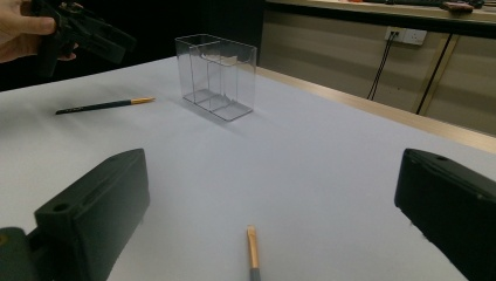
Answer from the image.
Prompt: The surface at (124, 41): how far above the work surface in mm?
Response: 85

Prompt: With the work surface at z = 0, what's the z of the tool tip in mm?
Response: 119

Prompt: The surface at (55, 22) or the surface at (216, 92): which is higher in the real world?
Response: surface at (55, 22)

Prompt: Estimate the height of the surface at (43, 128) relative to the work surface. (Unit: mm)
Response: 0

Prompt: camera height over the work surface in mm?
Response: 188

